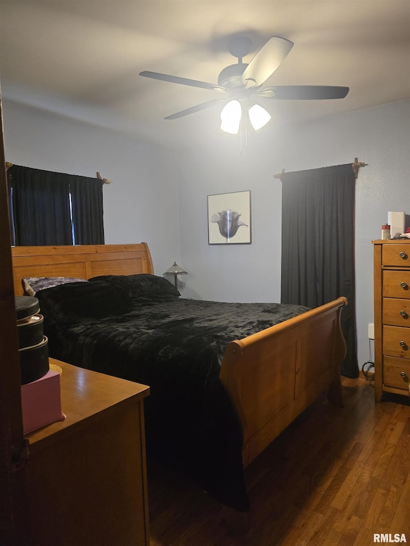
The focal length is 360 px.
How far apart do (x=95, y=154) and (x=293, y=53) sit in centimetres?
230

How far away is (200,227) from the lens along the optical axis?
475 centimetres

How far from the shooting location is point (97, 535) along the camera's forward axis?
970 millimetres

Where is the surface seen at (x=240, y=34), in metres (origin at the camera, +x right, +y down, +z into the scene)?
(0.21, -1.42, 2.12)

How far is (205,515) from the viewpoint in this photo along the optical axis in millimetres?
1760

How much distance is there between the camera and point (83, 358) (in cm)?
234

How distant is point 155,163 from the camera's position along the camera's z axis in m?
4.55

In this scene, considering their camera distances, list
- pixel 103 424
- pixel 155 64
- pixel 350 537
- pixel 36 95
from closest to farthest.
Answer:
1. pixel 103 424
2. pixel 350 537
3. pixel 155 64
4. pixel 36 95

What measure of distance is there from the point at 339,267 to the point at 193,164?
232 centimetres

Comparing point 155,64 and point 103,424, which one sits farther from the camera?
point 155,64

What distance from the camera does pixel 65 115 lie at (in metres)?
3.44

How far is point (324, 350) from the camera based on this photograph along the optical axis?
2.71 meters

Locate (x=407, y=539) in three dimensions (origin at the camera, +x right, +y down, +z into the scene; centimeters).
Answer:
(90, 118, 159)

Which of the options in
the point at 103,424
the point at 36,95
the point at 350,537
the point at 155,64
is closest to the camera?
the point at 103,424

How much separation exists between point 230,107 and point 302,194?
1.77 m

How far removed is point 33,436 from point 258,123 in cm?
231

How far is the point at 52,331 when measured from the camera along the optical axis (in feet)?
8.54

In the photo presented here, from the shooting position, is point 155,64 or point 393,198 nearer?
point 155,64

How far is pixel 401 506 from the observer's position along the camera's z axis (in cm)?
178

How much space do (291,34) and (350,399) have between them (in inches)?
109

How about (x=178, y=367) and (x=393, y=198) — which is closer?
(x=178, y=367)

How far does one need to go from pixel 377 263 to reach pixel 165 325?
71.6 inches

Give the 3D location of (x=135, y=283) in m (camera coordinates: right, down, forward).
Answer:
(-0.70, 0.10, 3.62)
